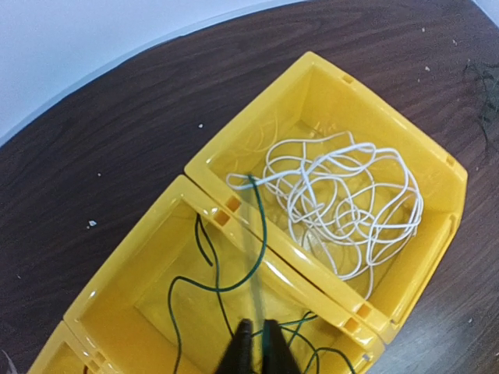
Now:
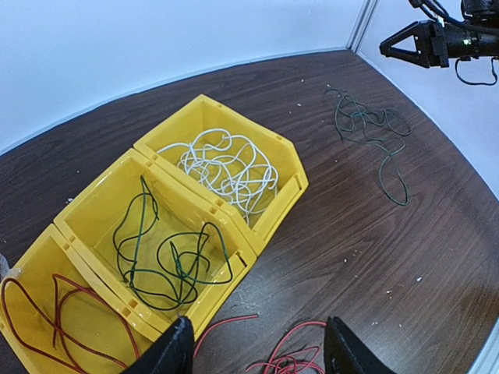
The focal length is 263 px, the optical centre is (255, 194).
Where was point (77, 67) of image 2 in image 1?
[84, 8]
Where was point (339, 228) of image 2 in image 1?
[473, 276]
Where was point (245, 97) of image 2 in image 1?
[354, 49]
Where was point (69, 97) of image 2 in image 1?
[81, 53]
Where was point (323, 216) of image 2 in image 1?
[460, 259]
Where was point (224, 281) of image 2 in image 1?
out of view
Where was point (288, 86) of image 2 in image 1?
[408, 37]
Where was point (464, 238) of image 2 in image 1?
out of view
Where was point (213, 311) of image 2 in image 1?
out of view
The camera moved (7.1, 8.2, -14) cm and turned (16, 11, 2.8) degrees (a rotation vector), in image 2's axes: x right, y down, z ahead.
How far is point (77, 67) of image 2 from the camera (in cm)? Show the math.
Same point in image 1: (84, 8)
Lens distortion: too large to triangulate
Estimated depth ≈ 34.3 cm
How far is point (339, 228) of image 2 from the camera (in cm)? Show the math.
Same point in image 1: (473, 276)
Lens distortion: too large to triangulate
Estimated depth ≈ 34.1 cm
